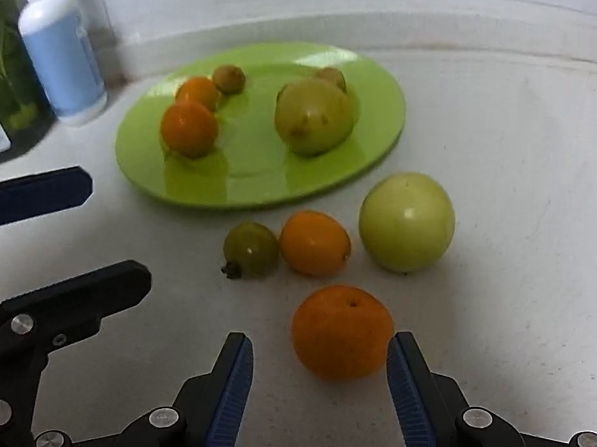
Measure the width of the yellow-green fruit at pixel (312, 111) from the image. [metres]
about 0.050 m
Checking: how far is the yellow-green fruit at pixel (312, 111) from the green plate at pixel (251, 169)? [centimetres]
about 5.8 cm
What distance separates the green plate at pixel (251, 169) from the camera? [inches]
about 10.1 in
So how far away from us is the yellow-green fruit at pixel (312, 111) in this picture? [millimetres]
about 230 mm
